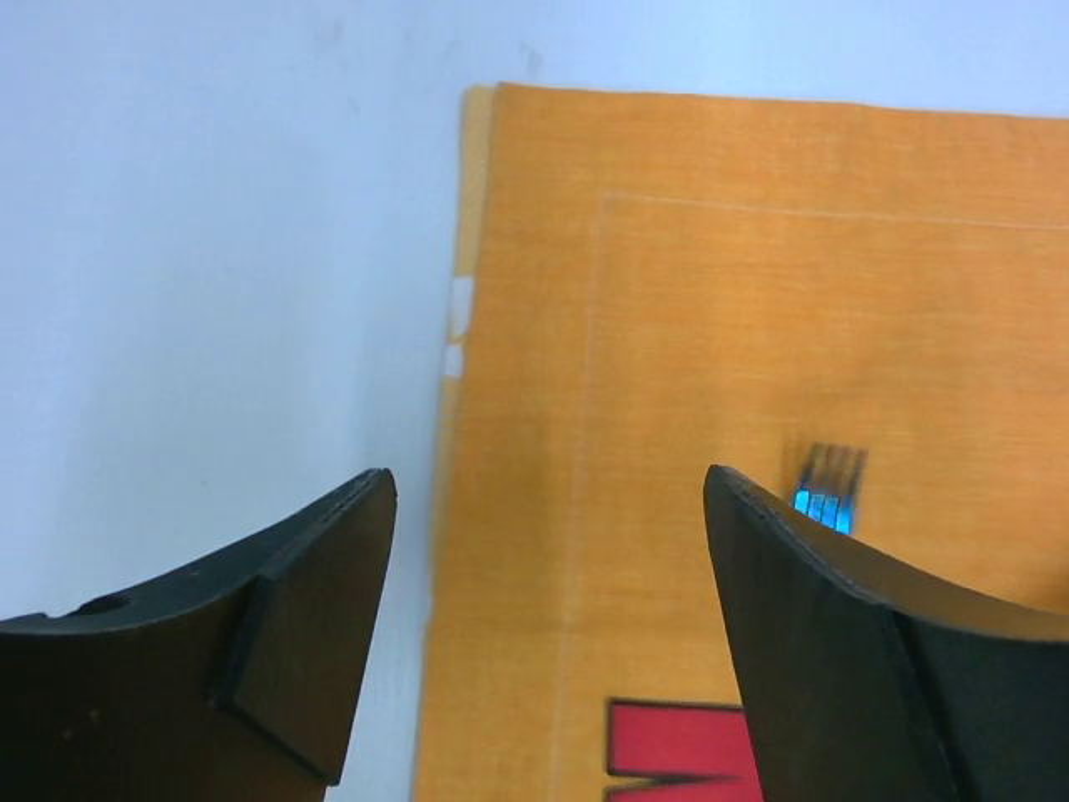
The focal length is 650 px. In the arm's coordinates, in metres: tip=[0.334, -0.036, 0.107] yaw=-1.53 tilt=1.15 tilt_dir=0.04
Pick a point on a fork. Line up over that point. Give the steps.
Fork: pixel (829, 477)
Going straight down, the gripper lands at: (551, 523)
Offset right in the picture ≈ 0.100 m
Offset up in the picture ≈ 0.016 m
Picture right, in the arm's axes = (cos(yaw), sin(yaw)) = (cos(-1.53), sin(-1.53)) = (0.041, -0.999)
Picture up, in the arm's axes = (-sin(yaw), cos(yaw)) = (0.999, 0.041)
Move = offset right × picture right + offset up × picture up = 0.100 × (0.041, -0.999) + 0.016 × (0.999, 0.041) = (0.020, -0.099) m
Goal = tip + move = (0.334, -0.036) + (0.020, -0.099) = (0.354, -0.135) m
Distance to move = √(0.020² + (-0.099)²) = 0.101 m
Lined up before moving (within 0.02 m)? 0.101 ≥ 0.02, so no
